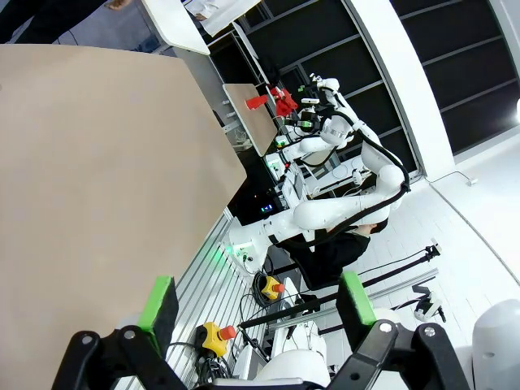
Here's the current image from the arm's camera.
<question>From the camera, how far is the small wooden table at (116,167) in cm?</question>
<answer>~55.2 cm</answer>
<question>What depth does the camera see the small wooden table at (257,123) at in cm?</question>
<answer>~250.6 cm</answer>
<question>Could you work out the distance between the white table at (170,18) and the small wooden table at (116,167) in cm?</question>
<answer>~103.2 cm</answer>
